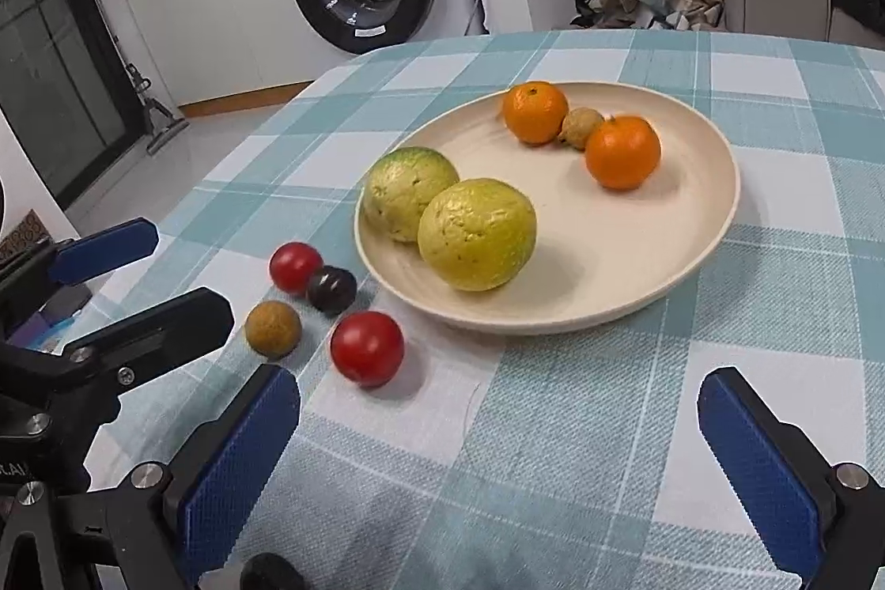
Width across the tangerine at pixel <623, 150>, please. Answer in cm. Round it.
The true width of the tangerine at pixel <623, 150> is 4 cm.

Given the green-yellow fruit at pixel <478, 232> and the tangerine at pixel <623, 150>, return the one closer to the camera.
In the depth comparison of the green-yellow fruit at pixel <478, 232> and the tangerine at pixel <623, 150>, the closer one is the green-yellow fruit.

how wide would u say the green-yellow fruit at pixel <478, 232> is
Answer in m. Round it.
The width across the green-yellow fruit at pixel <478, 232> works out to 0.05 m.

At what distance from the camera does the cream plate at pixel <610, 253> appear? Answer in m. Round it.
The cream plate at pixel <610, 253> lies at roughly 0.22 m from the camera.

